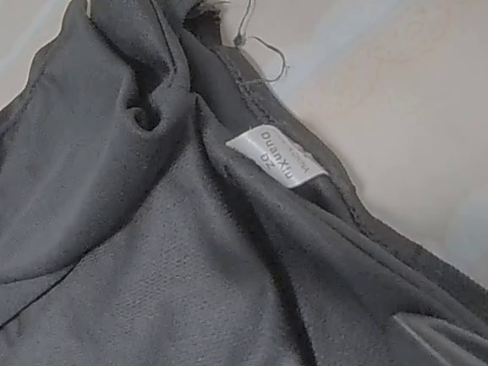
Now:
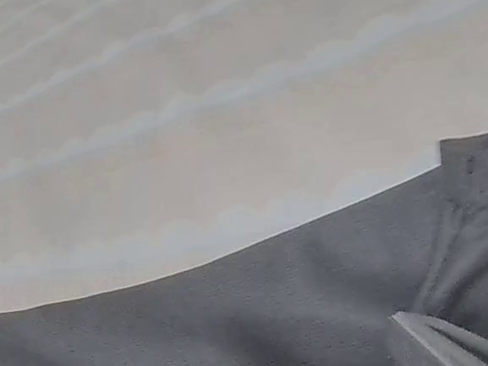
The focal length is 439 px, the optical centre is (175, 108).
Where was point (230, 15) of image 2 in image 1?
out of view
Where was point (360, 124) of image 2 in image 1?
out of view
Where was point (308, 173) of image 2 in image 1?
out of view
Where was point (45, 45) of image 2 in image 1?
out of view
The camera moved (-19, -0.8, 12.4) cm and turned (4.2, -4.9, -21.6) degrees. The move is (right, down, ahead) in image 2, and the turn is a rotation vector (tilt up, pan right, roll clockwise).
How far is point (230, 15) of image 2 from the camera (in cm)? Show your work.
Same point in image 1: out of view, so can't triangulate
Depth by eye ≈ 27.1 cm
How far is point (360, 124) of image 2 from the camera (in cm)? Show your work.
Same point in image 1: out of view, so can't triangulate
Depth by eye ≈ 17.8 cm
